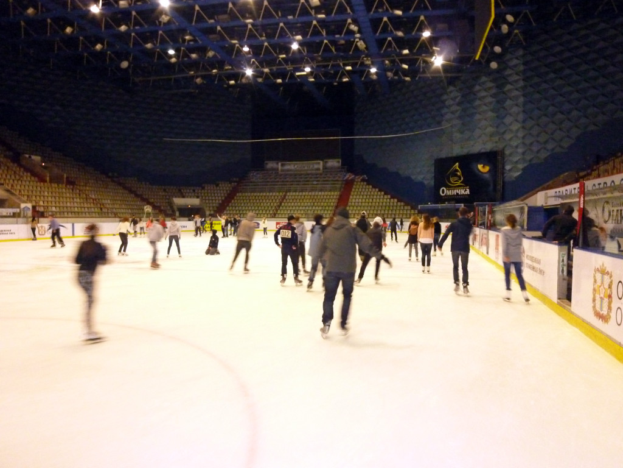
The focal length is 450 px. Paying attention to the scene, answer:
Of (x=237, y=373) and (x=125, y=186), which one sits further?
(x=125, y=186)

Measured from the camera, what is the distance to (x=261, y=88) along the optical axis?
29.3m

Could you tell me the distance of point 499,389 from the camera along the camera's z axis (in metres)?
3.42

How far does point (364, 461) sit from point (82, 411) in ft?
6.16

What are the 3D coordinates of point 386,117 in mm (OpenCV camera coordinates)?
(5076, -7830, 30328)

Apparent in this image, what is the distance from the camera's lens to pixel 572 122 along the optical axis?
845 inches

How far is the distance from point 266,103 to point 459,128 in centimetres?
1513

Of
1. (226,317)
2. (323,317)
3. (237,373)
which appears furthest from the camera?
(226,317)

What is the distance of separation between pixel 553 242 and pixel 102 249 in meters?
6.32

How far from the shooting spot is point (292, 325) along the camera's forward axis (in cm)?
538

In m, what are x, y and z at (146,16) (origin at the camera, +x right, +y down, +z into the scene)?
(-7.57, -9.94, 20.58)

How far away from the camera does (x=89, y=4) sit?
60.5 feet

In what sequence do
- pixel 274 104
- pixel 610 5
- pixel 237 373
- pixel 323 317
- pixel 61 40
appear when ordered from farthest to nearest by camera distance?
pixel 274 104 > pixel 61 40 > pixel 610 5 > pixel 323 317 > pixel 237 373

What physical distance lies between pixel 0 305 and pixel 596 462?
7261 millimetres

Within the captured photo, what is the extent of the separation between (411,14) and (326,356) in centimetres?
1793

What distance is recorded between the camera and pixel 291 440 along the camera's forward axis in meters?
2.57

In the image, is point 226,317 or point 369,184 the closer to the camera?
point 226,317

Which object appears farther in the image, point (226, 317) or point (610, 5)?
point (610, 5)

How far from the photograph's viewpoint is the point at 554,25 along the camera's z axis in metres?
21.3

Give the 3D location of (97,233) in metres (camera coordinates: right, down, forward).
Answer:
(-2.24, 0.00, 4.68)

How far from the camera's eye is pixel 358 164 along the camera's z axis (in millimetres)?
33250

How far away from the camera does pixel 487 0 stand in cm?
887

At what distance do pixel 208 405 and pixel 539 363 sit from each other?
2.94 m
